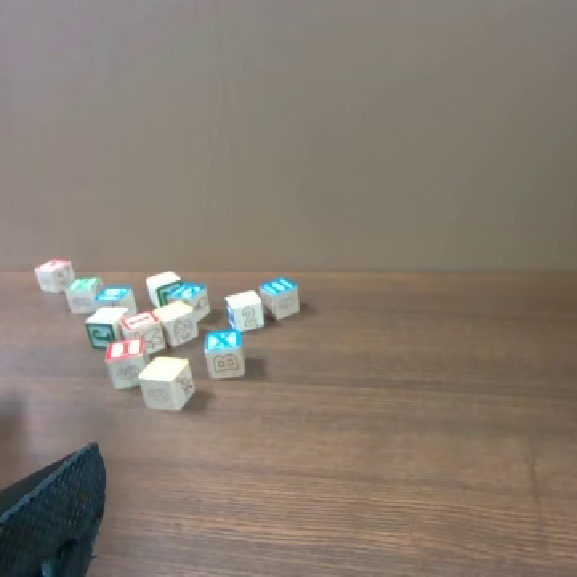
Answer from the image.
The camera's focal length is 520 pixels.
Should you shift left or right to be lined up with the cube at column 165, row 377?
left
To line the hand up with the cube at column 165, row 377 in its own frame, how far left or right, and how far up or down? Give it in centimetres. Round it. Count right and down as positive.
(-15, 16)
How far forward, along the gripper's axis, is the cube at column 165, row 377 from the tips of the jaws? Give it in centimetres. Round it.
26
